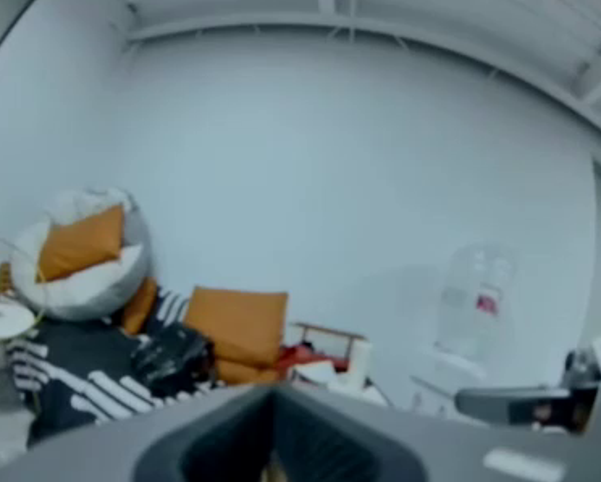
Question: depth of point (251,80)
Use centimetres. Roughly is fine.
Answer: 157

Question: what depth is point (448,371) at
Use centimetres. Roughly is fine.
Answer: 80

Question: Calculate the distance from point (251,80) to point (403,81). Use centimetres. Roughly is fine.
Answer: 103

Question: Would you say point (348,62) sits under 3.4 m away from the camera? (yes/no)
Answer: yes

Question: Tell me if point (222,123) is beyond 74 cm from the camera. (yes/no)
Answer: yes

